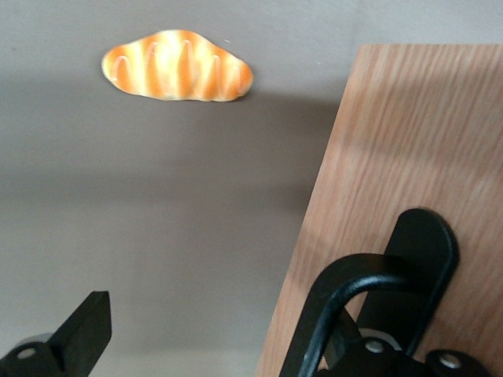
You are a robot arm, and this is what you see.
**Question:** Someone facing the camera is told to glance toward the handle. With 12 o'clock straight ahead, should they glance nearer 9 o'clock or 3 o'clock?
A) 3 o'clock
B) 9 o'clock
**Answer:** B

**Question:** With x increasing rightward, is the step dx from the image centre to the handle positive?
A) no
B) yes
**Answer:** B

